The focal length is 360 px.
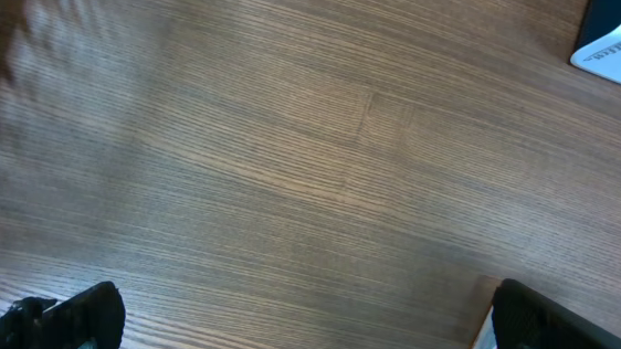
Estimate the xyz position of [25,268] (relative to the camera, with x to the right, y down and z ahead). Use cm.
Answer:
(-21.1, 7.0, 26.3)

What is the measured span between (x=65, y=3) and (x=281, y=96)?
172 mm

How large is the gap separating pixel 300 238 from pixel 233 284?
6.4cm

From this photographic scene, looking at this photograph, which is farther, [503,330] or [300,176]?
[300,176]

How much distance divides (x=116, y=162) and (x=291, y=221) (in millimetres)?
140

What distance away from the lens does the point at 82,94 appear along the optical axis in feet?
0.871

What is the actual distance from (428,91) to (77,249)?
30.4cm

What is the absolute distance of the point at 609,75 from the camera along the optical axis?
0.316m

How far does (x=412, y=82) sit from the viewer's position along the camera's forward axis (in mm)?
300

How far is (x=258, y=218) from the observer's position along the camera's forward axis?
0.285 metres

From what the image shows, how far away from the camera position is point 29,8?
0.260 meters

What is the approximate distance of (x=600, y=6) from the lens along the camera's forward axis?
0.981 feet

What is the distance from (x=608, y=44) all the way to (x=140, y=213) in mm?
386

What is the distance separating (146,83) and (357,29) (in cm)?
17.2

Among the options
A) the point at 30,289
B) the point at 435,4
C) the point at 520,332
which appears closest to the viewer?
the point at 520,332

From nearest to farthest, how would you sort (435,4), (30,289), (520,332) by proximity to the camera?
1. (520,332)
2. (30,289)
3. (435,4)

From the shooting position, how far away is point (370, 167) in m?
0.296

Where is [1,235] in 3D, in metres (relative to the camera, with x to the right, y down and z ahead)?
(-0.227, 0.045, 0.260)

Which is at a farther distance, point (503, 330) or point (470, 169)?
point (470, 169)

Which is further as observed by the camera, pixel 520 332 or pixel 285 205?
pixel 285 205

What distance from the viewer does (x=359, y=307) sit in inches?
11.71

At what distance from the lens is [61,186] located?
265 mm

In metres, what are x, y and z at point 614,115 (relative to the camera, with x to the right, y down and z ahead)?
(0.280, -0.054, 0.327)
